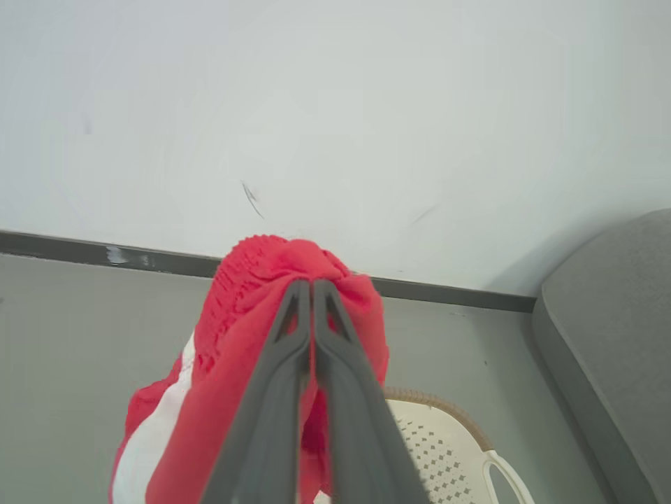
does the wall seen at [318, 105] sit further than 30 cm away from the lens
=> yes
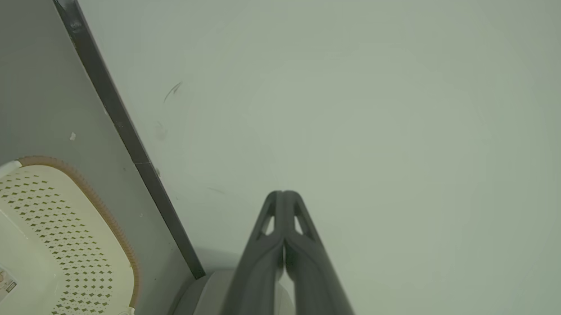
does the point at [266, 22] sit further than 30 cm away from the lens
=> yes
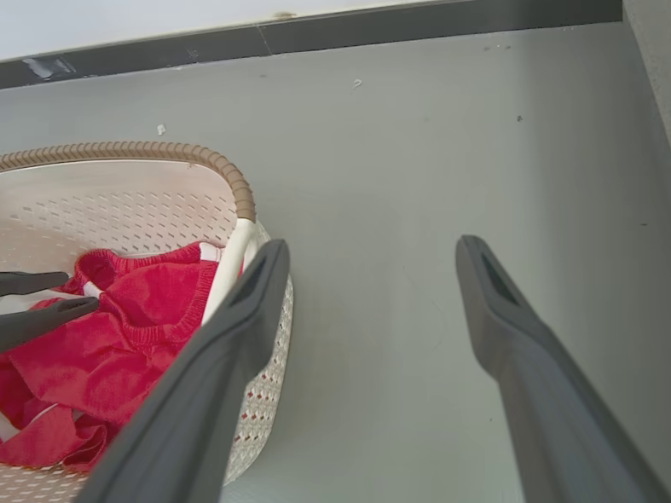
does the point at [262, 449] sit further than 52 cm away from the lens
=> no
